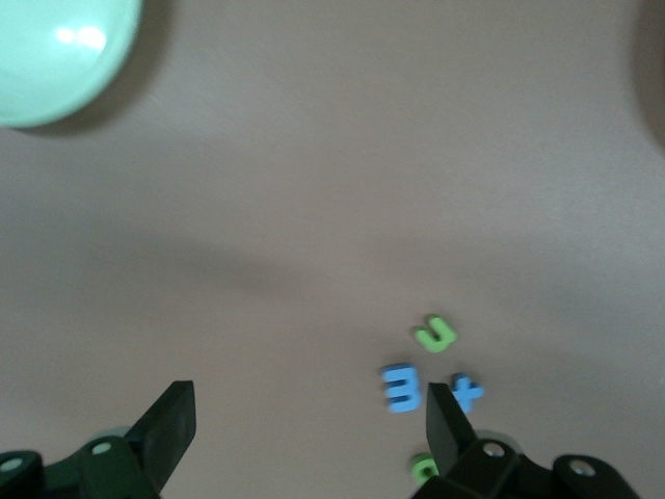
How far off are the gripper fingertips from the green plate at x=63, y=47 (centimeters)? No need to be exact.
about 30 cm

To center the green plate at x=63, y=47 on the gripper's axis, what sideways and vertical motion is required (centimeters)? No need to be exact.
left: 18 cm, up: 20 cm

